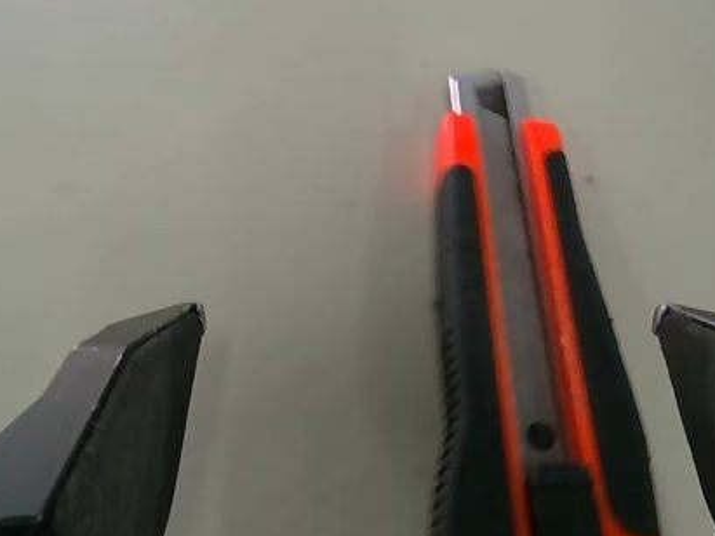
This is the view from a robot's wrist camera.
the spot at (411, 234)-the spot at (68, 469) closer to camera	the spot at (68, 469)
sensor-to-spot at (122, 368) distance	7.4 cm
the spot at (454, 294) range from camera	11.3 cm
closer to viewer the spot at (594, 366) vs the spot at (347, 164)	the spot at (594, 366)
range to the spot at (456, 263)	11.7 cm
d(the spot at (456, 263), the spot at (411, 234))	1.6 cm
est. distance the spot at (454, 294) to the spot at (68, 469)	6.8 cm
